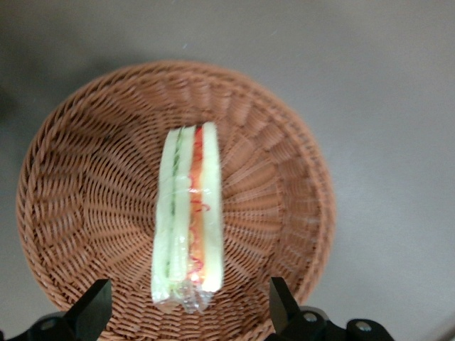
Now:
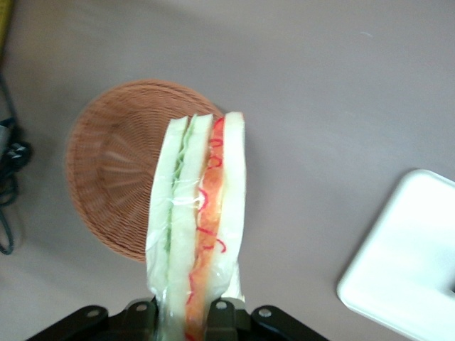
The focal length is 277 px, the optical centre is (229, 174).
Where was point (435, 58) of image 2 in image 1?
out of view
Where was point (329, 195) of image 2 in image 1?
[395, 309]
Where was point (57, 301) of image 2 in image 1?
out of view
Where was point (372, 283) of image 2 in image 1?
out of view
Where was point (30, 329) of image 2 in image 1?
out of view
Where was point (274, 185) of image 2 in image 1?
[334, 276]
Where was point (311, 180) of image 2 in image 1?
[382, 285]
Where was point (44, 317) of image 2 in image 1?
out of view
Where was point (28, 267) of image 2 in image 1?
out of view
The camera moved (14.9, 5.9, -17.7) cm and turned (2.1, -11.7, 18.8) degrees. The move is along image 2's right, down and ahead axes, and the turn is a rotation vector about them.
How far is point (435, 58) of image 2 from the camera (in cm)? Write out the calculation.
Match in image 1: out of view, so can't triangulate
Depth by eye ≈ 41.2 cm
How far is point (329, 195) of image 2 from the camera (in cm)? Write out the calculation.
Match in image 1: (395, 309)
Lens distortion: small
Without the rotation = (395, 309) rotated by (-2.1, 11.7, -18.8) degrees = (534, 264)
Disparity in x = 534 − 329 = 205 px
Pixels from centre = 534 − 229 = 305 px
Depth = (focal length × move right − pixels from centre × move ahead) / disparity = (277 × 14.9 − 305 × (-17.7)) / 205 = (4127.3 − (-5398.5)) / 205 = 9525.8 / 205 = 46.5 cm
